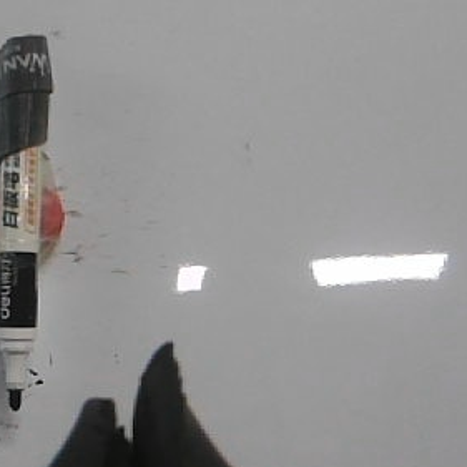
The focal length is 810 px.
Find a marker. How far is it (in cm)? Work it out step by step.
Position in the image: (19, 213)
Edge pixels: (14, 409), (26, 36)
Apparent span = √((26 − 14)² + (409 − 36)²) = 373 px
True span ≈ 13.8 cm
Distance = focal length × true span ÷ apparent span = 810 × 13.8 ÷ 373 = 30.0 cm
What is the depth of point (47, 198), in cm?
30.8
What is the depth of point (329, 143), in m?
0.332
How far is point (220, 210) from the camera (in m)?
0.327
